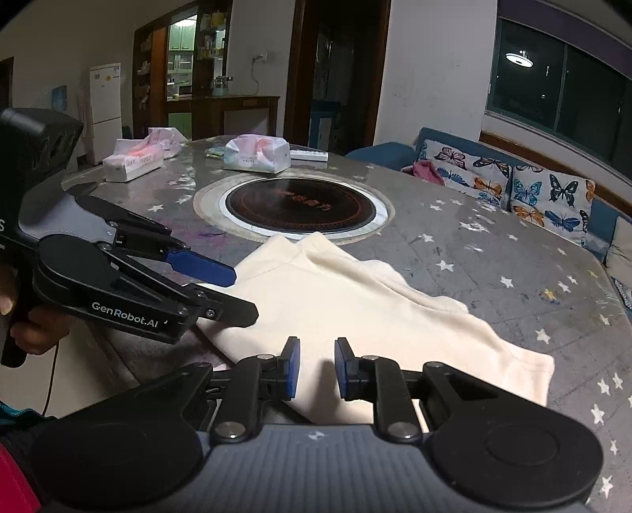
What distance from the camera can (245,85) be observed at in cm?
234.3

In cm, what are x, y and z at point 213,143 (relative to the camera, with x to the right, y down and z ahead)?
(-30.9, -39.0, 78.0)

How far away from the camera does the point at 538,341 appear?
0.749ft

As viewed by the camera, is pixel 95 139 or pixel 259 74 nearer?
pixel 259 74

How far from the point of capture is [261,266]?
255mm

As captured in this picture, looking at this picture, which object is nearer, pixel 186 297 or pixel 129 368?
pixel 186 297

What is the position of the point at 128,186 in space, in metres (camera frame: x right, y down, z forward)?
(-0.369, -0.172, 0.471)

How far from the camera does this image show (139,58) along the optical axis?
2.815 m

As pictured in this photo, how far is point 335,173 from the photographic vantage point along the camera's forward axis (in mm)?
591

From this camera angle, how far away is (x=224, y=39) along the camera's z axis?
2.171 meters

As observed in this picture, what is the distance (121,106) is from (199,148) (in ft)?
12.832

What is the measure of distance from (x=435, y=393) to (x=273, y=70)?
2.812 metres

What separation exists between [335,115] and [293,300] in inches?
144.20

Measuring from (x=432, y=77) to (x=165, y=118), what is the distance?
278.0 cm

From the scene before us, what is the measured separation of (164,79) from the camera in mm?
2984

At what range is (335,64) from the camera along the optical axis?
3.060 m

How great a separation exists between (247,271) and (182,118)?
336.6 cm

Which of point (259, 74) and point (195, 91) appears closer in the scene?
point (259, 74)

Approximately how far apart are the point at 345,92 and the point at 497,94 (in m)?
2.015

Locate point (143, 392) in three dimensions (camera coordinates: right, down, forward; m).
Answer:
(-0.045, 0.031, 0.063)

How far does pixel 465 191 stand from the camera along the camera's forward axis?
1523 millimetres

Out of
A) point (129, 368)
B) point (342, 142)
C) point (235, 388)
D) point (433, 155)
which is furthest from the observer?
point (342, 142)

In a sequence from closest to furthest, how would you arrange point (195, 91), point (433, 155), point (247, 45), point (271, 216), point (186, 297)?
point (186, 297)
point (271, 216)
point (433, 155)
point (247, 45)
point (195, 91)
